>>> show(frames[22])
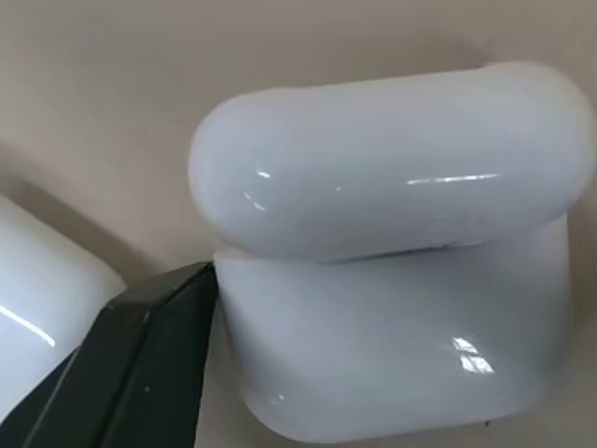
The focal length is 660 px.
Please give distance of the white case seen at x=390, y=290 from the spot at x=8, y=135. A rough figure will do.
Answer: The vector from the white case seen at x=390, y=290 to the spot at x=8, y=135 has a length of 0.06 metres.
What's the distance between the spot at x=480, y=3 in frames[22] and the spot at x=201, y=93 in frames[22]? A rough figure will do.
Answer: The 3D distance between the spot at x=480, y=3 in frames[22] and the spot at x=201, y=93 in frames[22] comes to 0.04 metres.
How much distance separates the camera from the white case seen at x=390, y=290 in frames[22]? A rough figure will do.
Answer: The camera is separated from the white case seen at x=390, y=290 in frames[22] by 0.08 metres.
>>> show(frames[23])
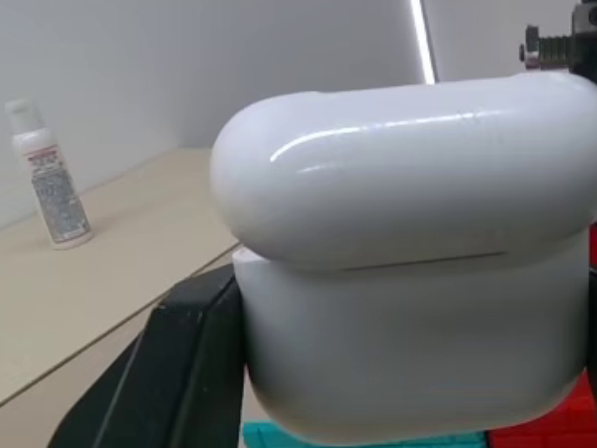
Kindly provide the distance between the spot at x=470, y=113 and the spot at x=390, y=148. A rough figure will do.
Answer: The vector from the spot at x=470, y=113 to the spot at x=390, y=148 has a length of 0.01 metres.
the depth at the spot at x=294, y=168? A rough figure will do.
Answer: The camera's distance to the spot at x=294, y=168 comes out to 0.08 metres.
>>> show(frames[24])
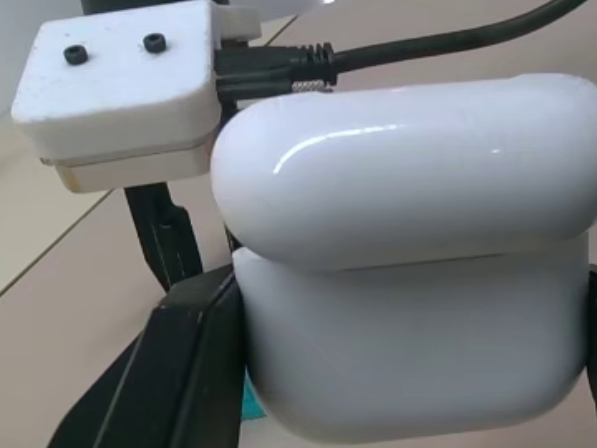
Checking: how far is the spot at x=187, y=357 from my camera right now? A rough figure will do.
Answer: The distance from the camera to the spot at x=187, y=357 is 0.07 metres.
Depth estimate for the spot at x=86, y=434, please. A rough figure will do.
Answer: The distance between the lens and the spot at x=86, y=434 is 0.07 metres.
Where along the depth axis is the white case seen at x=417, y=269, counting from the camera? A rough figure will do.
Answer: The camera's distance to the white case seen at x=417, y=269 comes out to 0.08 metres.
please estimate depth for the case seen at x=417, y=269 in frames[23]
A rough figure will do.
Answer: From where the picture was taken, the case seen at x=417, y=269 in frames[23] is about 0.08 metres away.
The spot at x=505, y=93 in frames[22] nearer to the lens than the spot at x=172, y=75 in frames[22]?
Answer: yes
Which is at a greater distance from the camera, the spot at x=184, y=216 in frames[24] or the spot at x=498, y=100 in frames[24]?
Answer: Given the spot at x=184, y=216 in frames[24] and the spot at x=498, y=100 in frames[24], the farther one from the lens is the spot at x=184, y=216 in frames[24].
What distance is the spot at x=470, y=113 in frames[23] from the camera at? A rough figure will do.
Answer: The photo places the spot at x=470, y=113 in frames[23] at a depth of 0.08 metres.
